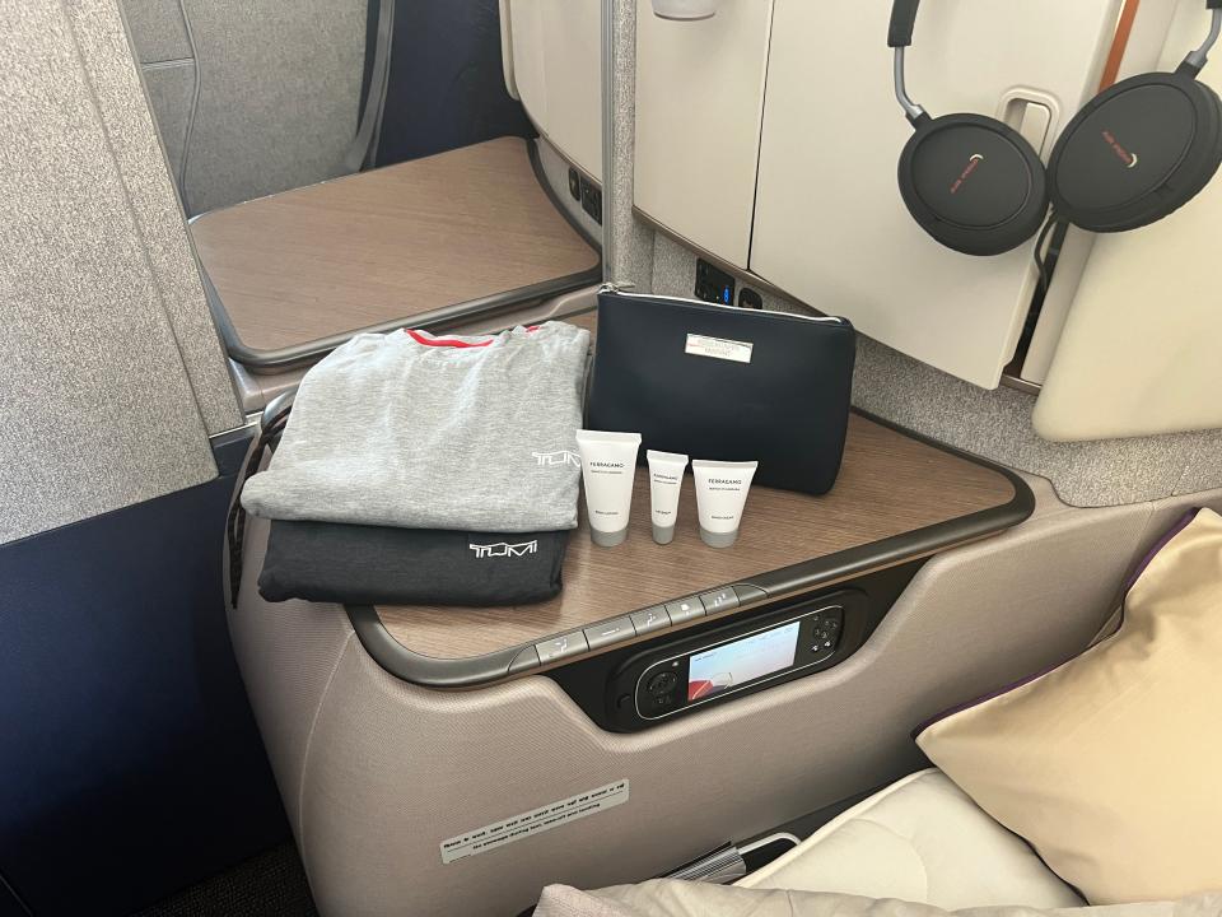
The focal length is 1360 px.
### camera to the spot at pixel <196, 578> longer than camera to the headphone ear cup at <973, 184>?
yep

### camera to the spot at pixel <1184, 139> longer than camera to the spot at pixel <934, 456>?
nope

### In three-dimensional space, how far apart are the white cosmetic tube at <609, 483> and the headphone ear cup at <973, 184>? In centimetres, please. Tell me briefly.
roughly 30.1 cm

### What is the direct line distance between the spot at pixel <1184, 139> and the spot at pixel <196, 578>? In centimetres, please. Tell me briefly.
approx 88.0 cm

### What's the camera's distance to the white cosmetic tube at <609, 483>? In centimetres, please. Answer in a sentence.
I'd say 91.3 cm.

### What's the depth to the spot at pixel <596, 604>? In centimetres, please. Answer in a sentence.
Its depth is about 91.3 cm.

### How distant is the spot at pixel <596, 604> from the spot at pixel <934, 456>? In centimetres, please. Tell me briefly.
Roughly 30.2 cm.

